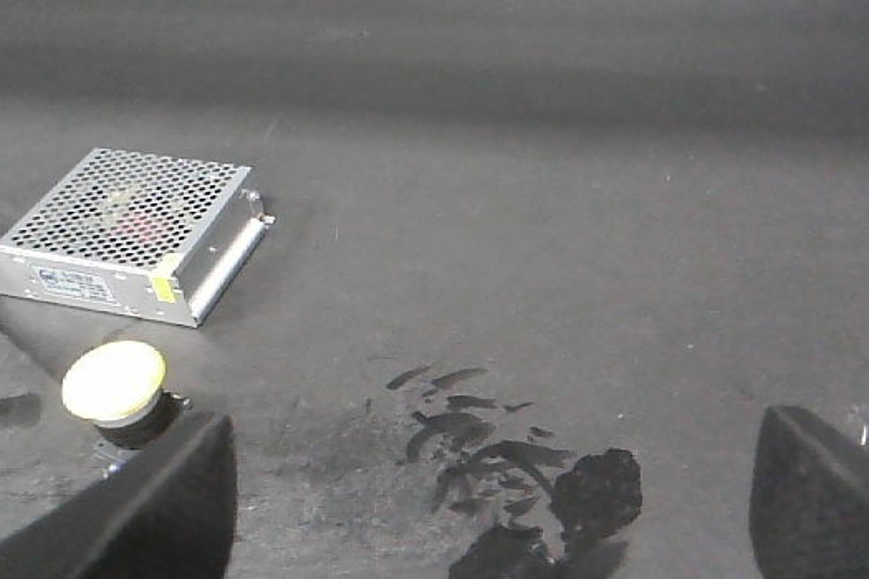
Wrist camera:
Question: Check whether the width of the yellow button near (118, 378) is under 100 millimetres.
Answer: yes

